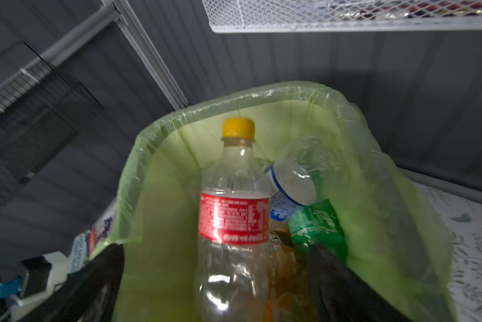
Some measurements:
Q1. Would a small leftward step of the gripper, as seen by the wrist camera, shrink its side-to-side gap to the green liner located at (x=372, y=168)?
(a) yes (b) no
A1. b

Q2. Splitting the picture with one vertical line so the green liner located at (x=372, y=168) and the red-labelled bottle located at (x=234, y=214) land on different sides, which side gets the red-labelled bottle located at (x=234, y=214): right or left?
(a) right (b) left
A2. b

